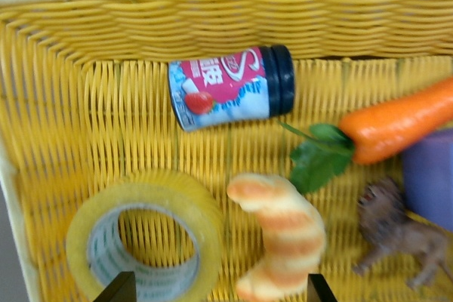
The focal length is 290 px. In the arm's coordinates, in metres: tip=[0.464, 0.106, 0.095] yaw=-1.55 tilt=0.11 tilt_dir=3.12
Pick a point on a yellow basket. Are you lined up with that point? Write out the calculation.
Yellow basket: at (87, 120)
Where the gripper would land: (230, 221)
Offset right in the image ≈ -0.111 m
Offset up in the image ≈ 0.086 m
Image right, in the arm's axes = (cos(yaw), sin(yaw)) = (cos(-1.55), sin(-1.55)) = (0.021, -1.000)
Image up, in the arm's axes = (-sin(yaw), cos(yaw)) = (1.000, 0.021)
Move = offset right × image right + offset up × image up = -0.111 × (0.021, -1.000) + 0.086 × (1.000, 0.021) = (0.084, 0.113) m
Goal = tip + move = (0.464, 0.106) + (0.084, 0.113) = (0.548, 0.219) m
Distance to move = √(0.084² + 0.113²) = 0.141 m
Lined up (within 0.02 m)? 0.141 ≥ 0.02, so no
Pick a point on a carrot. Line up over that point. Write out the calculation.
Carrot: at (381, 129)
Where the gripper would land: (230, 221)
Offset right in the image ≈ 0.105 m
Offset up in the image ≈ 0.080 m
Image right, in the arm's axes = (cos(yaw), sin(yaw)) = (cos(-1.55), sin(-1.55)) = (0.021, -1.000)
Image up, in the arm's axes = (-sin(yaw), cos(yaw)) = (1.000, 0.021)
Move = offset right × image right + offset up × image up = 0.105 × (0.021, -1.000) + 0.080 × (1.000, 0.021) = (0.082, -0.103) m
Goal = tip + move = (0.464, 0.106) + (0.082, -0.103) = (0.546, 0.003) m
Distance to move = √(0.082² + (-0.103)²) = 0.132 m
Lined up before the move (within 0.02 m)? 0.132 ≥ 0.02, so no
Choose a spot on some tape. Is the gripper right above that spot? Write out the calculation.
Tape: at (170, 291)
Where the gripper would land: (230, 221)
Offset right in the image ≈ -0.047 m
Offset up in the image ≈ -0.044 m
Image right, in the arm's axes = (cos(yaw), sin(yaw)) = (cos(-1.55), sin(-1.55)) = (0.021, -1.000)
Image up, in the arm's axes = (-sin(yaw), cos(yaw)) = (1.000, 0.021)
Move = offset right × image right + offset up × image up = -0.047 × (0.021, -1.000) + (-0.044) × (1.000, 0.021) = (-0.045, 0.046) m
Goal = tip + move = (0.464, 0.106) + (-0.045, 0.046) = (0.419, 0.152) m
Distance to move = √((-0.045)² + 0.046²) = 0.064 m
Lined up (within 0.02 m)? 0.064 ≥ 0.02, so no
